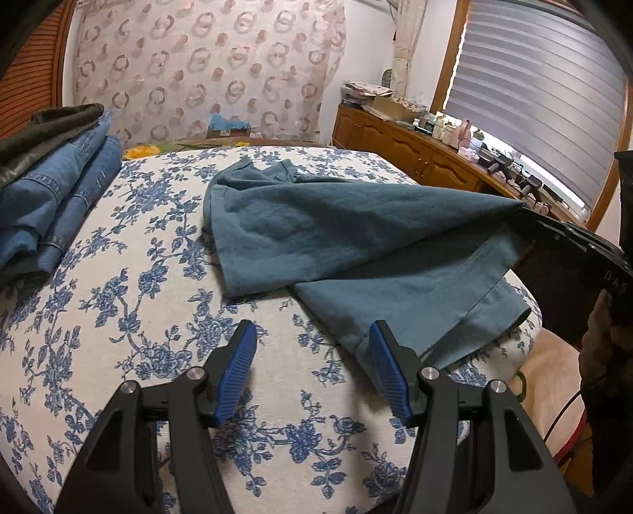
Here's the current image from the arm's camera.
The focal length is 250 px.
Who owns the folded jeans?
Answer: Can't tell from the photo.
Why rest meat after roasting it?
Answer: Resting helps the meat keep its juices when it is cut.
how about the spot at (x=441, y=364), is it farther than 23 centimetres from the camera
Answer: No.
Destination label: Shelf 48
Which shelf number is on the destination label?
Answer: The label says shelf 48.
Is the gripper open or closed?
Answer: The gripper is open, with its two jaws spread apart.
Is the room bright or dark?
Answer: The room is brightly lit.
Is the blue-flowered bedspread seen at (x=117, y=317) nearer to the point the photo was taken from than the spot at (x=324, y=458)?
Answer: No.
